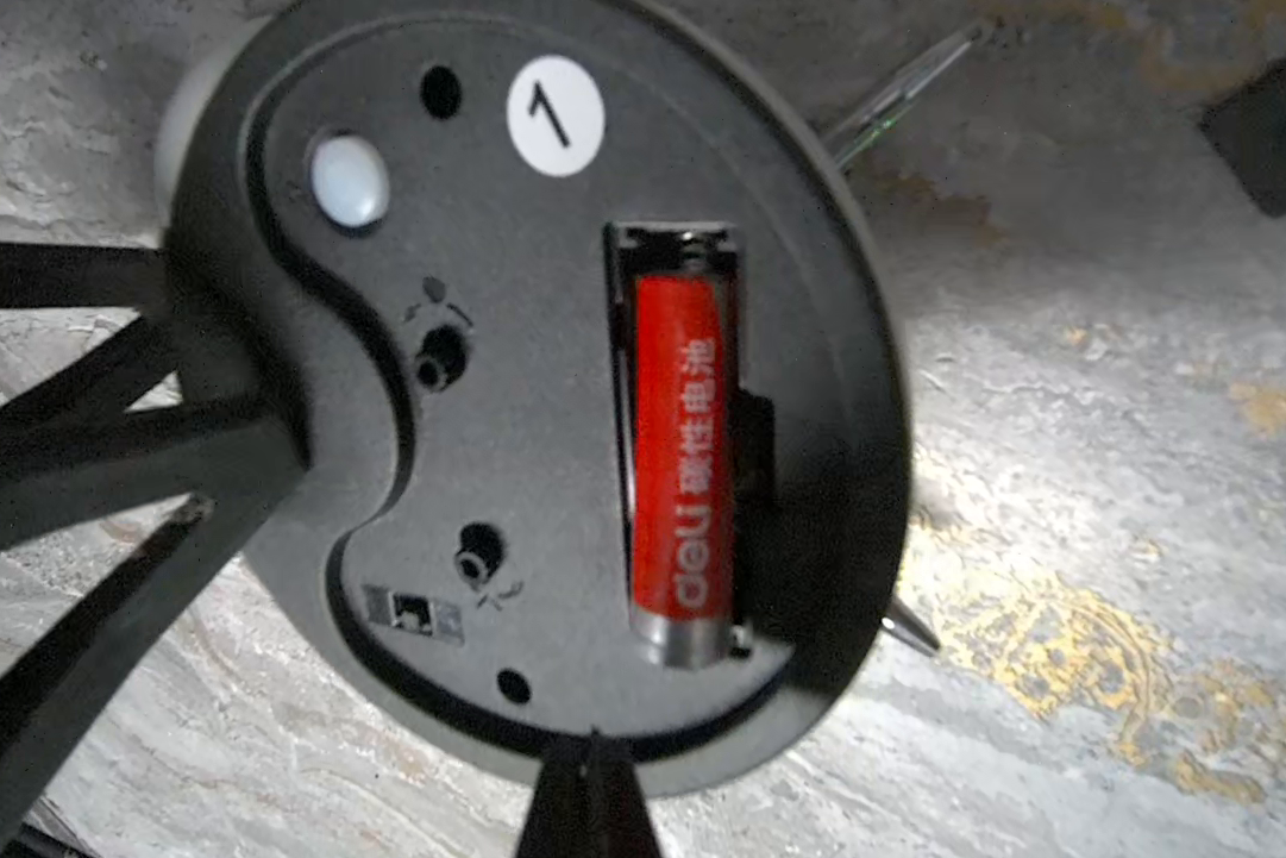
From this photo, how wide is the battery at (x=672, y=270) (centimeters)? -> 1.3cm
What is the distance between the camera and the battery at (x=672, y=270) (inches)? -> 3.7in
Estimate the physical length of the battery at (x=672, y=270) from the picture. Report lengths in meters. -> 0.052m
